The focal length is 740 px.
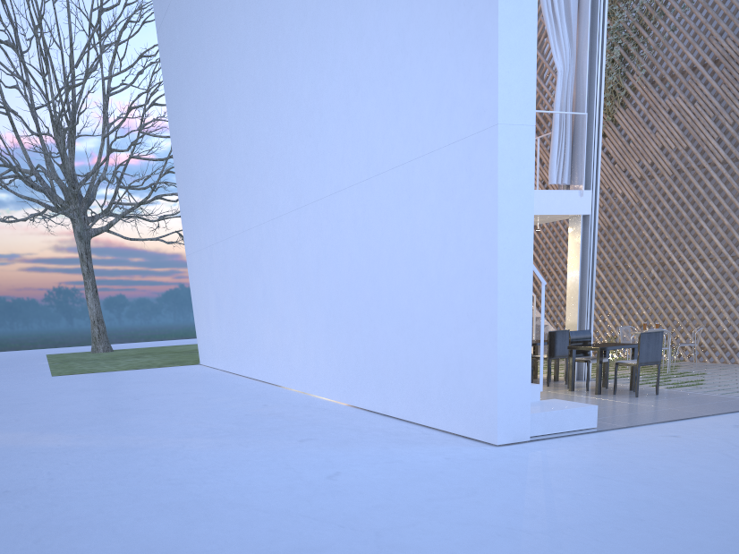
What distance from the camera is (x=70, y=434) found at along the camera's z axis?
15.6 ft

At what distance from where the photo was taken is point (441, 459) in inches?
132

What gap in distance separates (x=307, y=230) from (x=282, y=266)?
75cm

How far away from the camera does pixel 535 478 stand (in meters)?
2.89

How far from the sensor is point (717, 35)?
24.0 feet

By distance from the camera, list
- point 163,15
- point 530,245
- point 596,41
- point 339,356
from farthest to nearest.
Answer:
point 163,15
point 596,41
point 339,356
point 530,245

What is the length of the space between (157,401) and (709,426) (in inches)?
173

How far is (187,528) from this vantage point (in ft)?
7.98

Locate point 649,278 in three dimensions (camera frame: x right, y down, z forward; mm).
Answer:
(2749, 17, 7737)

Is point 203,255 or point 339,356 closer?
point 339,356

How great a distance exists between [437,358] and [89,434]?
228 cm

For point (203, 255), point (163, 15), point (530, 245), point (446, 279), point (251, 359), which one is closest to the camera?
point (530, 245)

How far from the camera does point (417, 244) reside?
4.35m

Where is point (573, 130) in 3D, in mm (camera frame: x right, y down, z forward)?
(1512, -1007, 6249)

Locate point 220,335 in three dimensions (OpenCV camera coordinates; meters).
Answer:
(-1.77, 0.66, 9.17)

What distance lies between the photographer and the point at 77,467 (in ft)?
11.9

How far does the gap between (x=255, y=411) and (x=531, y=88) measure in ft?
9.30

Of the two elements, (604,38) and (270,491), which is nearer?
(270,491)

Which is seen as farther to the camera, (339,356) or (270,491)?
(339,356)

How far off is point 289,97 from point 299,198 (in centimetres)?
66

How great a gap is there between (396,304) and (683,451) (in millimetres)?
1931

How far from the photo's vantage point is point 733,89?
713 cm

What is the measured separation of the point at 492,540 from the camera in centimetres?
212
